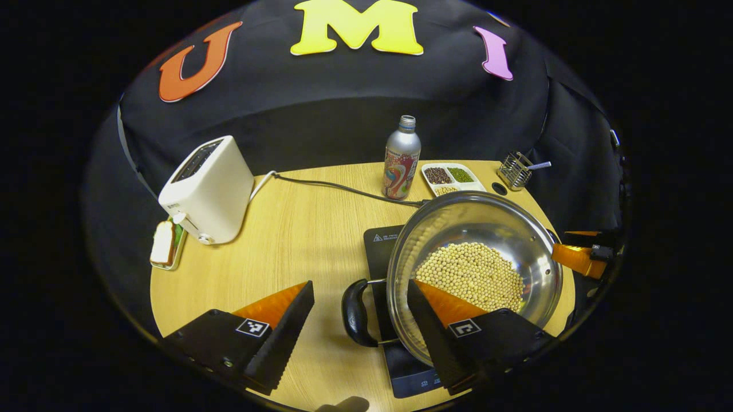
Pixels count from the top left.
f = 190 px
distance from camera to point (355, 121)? It's 433 millimetres away.
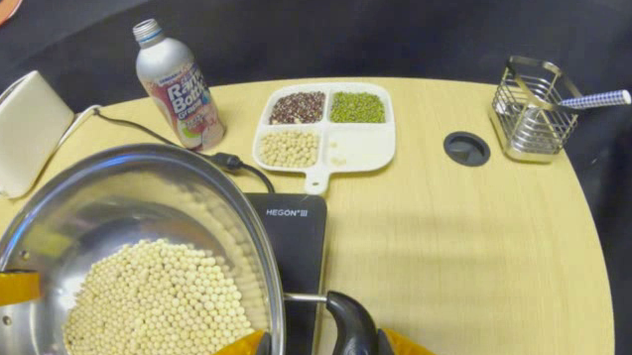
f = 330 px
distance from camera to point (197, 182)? It's 195 millimetres away.
